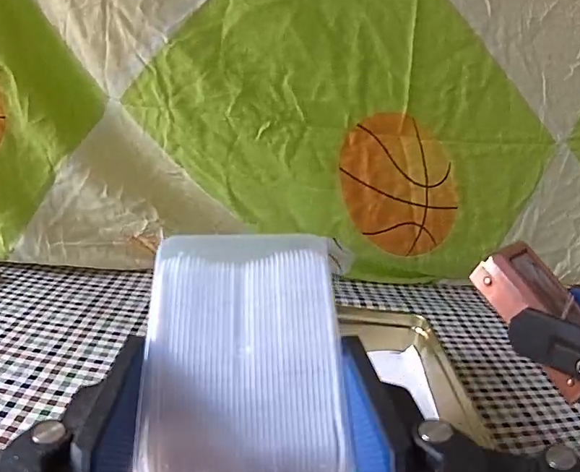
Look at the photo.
Query: does the spot at x=535, y=93 sit further than 200 mm away from the lens
(yes/no)
Result: yes
Query: does the spot at x=297, y=290 sit further than 72 mm away from the lens
(yes/no)
Result: yes
Query: does the spot at x=178, y=113 sit further than 1000 mm away from the lens
(yes/no)
Result: no
Query: does the spot at x=243, y=408 sit further than 50 mm away from the lens
(yes/no)
Result: yes
Query: does the spot at x=560, y=45 sit further than 810 mm away from the lens
(yes/no)
Result: no
Query: does the spot at x=498, y=74 sit further than 1200 mm away from the lens
(yes/no)
Result: no
Query: Work out how far the spot at x=196, y=412 is from the camera's viewpoint. I need it in mm. Digits only.
Result: 99
Query: what's the real distance the spot at x=560, y=45 to the spot at x=498, y=74
I need it in mm. Digits only.
Result: 124
